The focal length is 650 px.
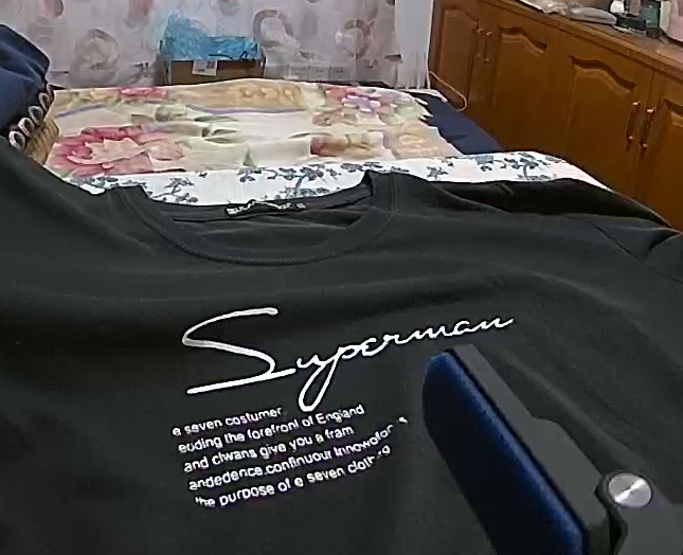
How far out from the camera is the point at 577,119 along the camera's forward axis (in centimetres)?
175.5

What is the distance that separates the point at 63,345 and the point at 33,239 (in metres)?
0.072

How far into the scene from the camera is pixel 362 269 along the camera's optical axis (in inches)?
15.99

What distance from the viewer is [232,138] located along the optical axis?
130.4 cm

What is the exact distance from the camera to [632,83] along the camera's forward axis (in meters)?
1.541

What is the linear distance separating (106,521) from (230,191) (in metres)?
0.324

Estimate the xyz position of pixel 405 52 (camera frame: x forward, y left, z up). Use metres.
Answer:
(2.402, -0.271, 0.843)

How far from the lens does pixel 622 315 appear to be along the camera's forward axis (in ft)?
1.287

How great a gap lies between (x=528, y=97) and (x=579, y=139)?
269 millimetres

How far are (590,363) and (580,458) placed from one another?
28.4cm

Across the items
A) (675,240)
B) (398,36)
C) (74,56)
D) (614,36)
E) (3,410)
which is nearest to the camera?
(3,410)

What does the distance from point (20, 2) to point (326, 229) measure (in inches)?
74.57

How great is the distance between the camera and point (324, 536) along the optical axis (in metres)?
0.239

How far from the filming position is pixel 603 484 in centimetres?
8.7

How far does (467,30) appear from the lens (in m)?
2.197

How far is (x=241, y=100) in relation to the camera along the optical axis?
4.909 ft

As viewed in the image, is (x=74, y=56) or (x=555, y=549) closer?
(x=555, y=549)

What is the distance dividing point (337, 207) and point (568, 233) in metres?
0.179

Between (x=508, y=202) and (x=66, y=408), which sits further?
(x=508, y=202)

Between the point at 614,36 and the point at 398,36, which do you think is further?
the point at 398,36

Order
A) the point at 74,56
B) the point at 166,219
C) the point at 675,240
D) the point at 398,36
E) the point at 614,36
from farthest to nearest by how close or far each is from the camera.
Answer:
the point at 398,36 > the point at 74,56 > the point at 614,36 > the point at 675,240 > the point at 166,219

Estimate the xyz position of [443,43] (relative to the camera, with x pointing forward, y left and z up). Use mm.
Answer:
(2365, -420, 860)

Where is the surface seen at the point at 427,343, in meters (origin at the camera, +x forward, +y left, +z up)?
(0.356, -0.048, -0.037)
